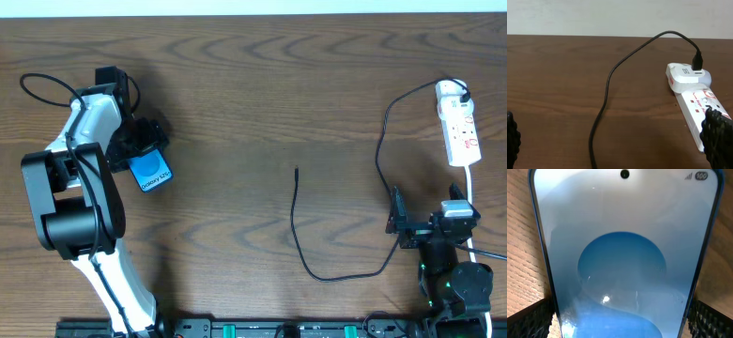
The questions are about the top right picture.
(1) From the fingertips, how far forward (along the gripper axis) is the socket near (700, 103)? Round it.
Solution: 7 inches
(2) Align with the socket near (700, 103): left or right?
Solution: right
